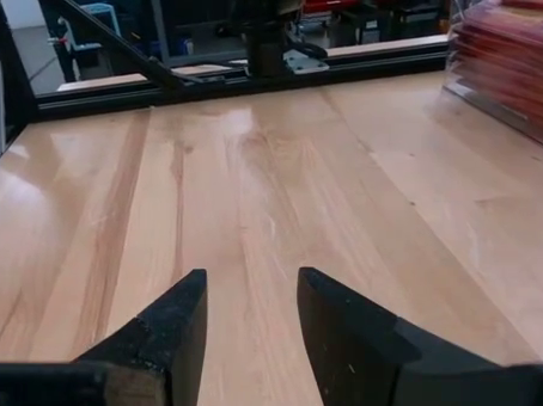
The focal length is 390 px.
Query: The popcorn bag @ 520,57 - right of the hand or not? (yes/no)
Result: yes
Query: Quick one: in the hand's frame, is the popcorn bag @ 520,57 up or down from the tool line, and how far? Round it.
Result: up: 7 cm
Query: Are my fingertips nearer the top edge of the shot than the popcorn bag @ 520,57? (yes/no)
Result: no
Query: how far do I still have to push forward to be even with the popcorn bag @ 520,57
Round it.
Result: approx. 29 cm
